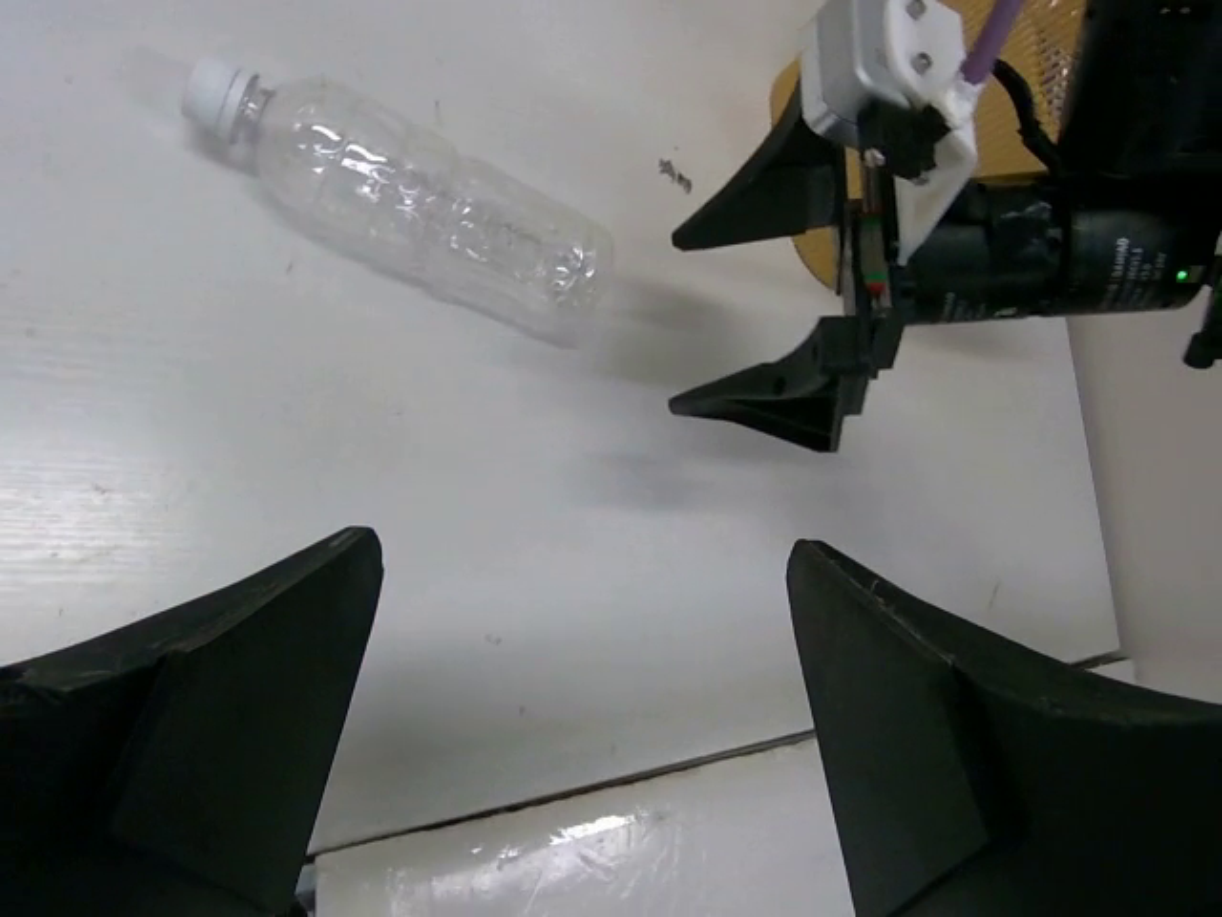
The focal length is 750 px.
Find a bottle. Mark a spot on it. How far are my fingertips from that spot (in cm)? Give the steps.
Where the fingertips would meet: pixel (580, 549), depth ≈ 14.9 cm
Bottle: pixel (371, 182), depth ≈ 37.8 cm
Ahead = object depth − fingertip depth = 37.8 − 14.9 = 22.9 cm
Right of the fingertips ≈ -11.5 cm
Down from the fingertips ≈ -16.0 cm
Straight-line distance = √(ahead² + right² + down²) = √(22.9² + (-11.5)² + (-16.0)²) = 30.2 cm
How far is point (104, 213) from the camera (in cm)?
32.1
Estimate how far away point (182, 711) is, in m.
0.082
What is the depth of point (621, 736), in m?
0.424
